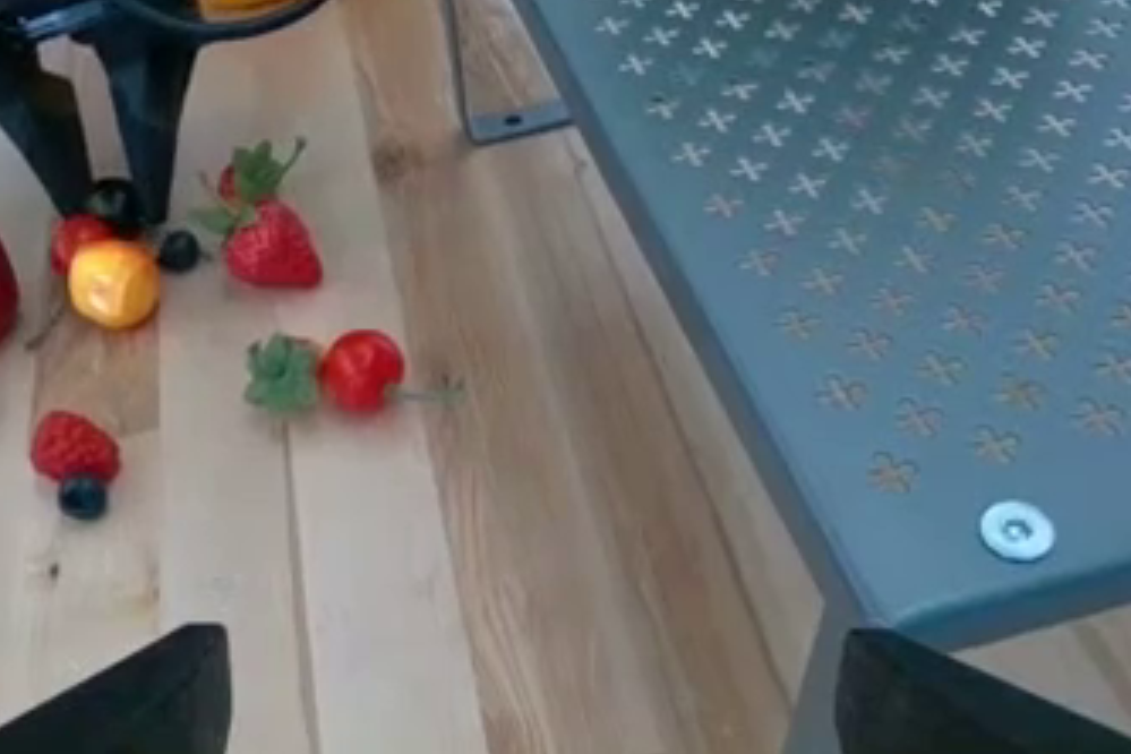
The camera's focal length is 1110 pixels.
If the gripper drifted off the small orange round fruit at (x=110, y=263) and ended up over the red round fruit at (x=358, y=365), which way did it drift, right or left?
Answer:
right
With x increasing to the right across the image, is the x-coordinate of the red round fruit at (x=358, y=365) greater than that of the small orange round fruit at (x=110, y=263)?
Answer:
yes
